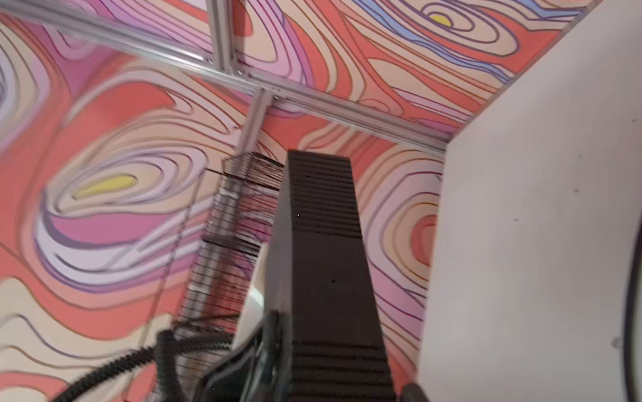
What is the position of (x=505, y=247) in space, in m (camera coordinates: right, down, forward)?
(0.224, 0.052, 0.477)

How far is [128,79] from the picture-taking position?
749mm

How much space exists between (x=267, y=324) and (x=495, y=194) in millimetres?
486

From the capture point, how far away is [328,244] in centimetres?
11.9

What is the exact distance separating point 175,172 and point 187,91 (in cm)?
15.6

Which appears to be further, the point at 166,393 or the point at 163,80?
the point at 163,80

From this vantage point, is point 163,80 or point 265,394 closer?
point 265,394

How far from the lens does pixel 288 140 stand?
772mm

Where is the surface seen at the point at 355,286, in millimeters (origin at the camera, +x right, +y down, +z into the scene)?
(9, 21, 109)

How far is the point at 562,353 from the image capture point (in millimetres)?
348

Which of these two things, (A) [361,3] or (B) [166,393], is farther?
(A) [361,3]

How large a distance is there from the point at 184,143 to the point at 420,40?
44.7cm

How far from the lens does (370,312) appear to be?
103mm

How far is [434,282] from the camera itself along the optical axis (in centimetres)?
65.6

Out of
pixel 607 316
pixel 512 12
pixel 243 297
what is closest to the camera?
pixel 607 316

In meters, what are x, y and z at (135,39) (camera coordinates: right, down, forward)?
(-0.352, -0.290, 0.750)

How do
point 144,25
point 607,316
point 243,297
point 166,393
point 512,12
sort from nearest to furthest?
point 166,393
point 607,316
point 512,12
point 243,297
point 144,25

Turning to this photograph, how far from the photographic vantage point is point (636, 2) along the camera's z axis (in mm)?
358

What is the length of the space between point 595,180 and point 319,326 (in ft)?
1.195

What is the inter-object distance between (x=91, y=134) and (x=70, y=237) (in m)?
0.175

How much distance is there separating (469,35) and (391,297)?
429 mm

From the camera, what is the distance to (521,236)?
1.468 feet

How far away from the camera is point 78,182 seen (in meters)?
0.689
